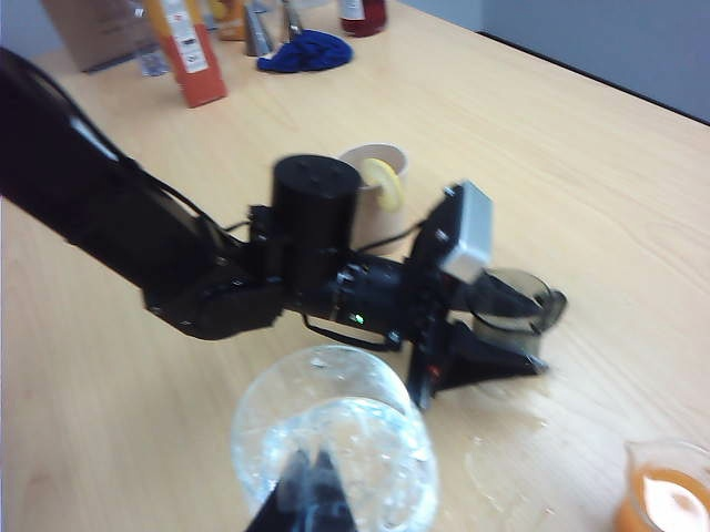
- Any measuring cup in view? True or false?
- true
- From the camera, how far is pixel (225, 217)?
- 601 millimetres
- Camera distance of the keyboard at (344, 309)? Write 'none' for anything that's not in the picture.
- none
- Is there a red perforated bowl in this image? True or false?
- false
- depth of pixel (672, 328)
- 412 millimetres
